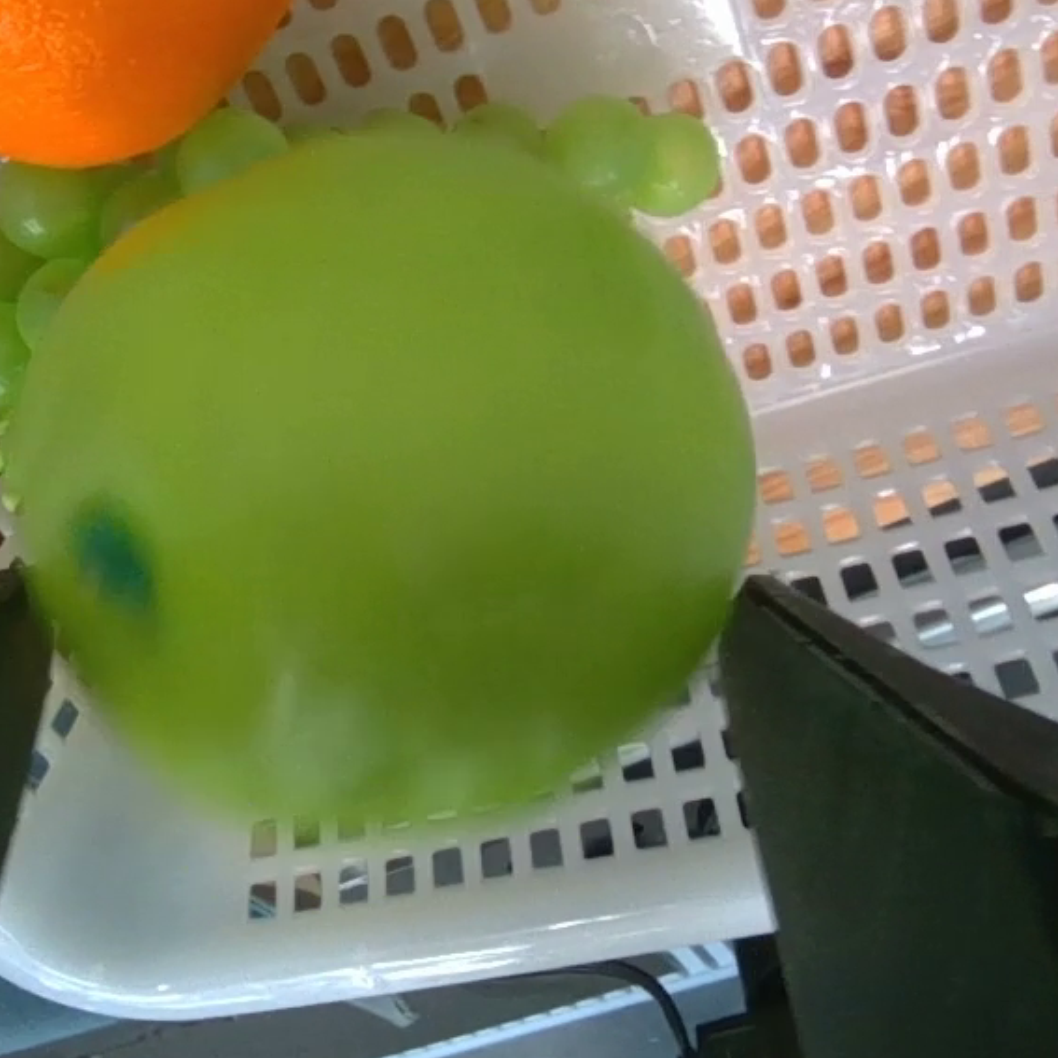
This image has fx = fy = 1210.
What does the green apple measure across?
8.2 centimeters.
